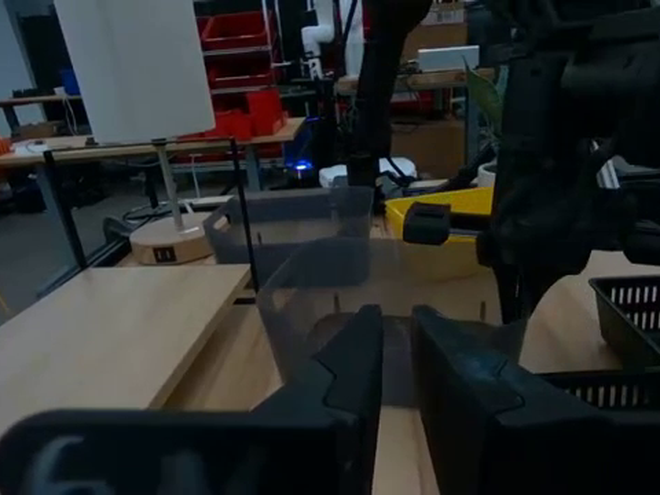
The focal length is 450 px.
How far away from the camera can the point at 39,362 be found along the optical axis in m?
0.354

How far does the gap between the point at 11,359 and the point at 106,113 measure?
33.7cm

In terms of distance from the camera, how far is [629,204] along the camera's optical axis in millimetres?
246

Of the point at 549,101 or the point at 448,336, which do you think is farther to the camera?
the point at 549,101

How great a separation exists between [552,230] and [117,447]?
24.9cm

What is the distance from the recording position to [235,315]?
48.6 cm

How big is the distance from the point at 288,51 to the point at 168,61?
3282 millimetres

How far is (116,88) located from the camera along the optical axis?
0.556 metres

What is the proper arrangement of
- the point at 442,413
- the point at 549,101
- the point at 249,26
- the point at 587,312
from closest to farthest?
the point at 442,413
the point at 549,101
the point at 587,312
the point at 249,26

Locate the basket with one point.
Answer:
(319, 281)

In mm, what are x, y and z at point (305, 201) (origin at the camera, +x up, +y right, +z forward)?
(59, -30, 581)

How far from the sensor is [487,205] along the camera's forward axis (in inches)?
23.02

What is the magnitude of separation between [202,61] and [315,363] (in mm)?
627

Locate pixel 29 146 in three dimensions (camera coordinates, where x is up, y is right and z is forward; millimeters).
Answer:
(554, -1642, 2550)

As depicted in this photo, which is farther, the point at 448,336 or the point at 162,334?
the point at 162,334

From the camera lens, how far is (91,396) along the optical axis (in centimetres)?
31.1

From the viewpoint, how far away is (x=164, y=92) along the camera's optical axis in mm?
585

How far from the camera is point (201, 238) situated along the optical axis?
60.3 cm
